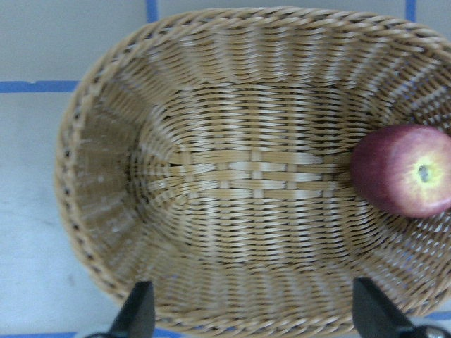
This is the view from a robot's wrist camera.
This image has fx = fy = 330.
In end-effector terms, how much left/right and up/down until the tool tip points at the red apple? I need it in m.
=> 0.116 to the right, then 0.054 up
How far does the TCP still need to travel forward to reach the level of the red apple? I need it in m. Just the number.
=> 0.087
